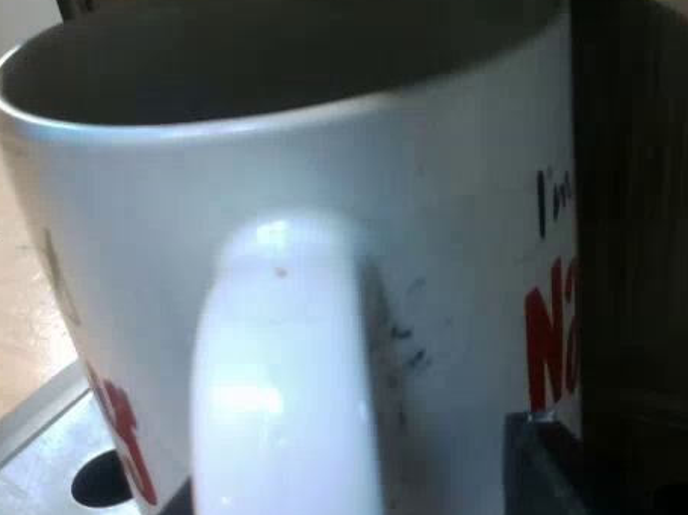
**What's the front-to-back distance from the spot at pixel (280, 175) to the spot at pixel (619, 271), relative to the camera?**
0.076 metres

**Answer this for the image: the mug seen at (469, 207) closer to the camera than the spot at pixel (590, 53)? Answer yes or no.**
yes

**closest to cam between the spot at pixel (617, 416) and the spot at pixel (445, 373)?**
the spot at pixel (445, 373)

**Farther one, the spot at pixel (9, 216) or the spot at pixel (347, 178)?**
the spot at pixel (9, 216)

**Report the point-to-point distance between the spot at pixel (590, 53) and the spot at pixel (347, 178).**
0.072 metres

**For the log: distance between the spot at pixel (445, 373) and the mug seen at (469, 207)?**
0.022 metres

